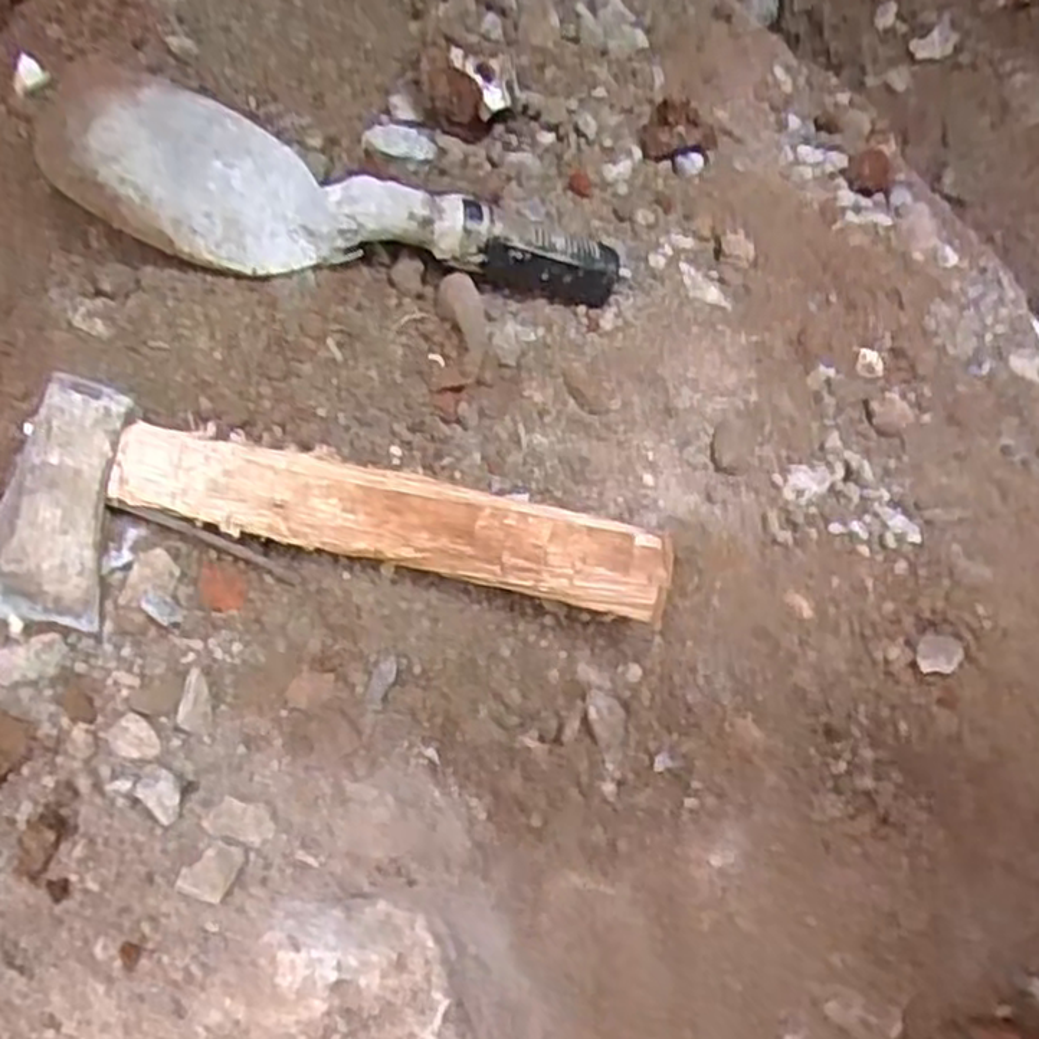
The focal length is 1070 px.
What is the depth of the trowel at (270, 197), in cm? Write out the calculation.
Edges: (48, 97), (600, 304)
Real span: about 27.0 cm
Apparent span = sqrt((600 - 48)^2 + (304 - 97)^2) = 590 px
Distance = focal length * real span / apparent span = 1070 * 27.0 / 590 = 49.0 cm
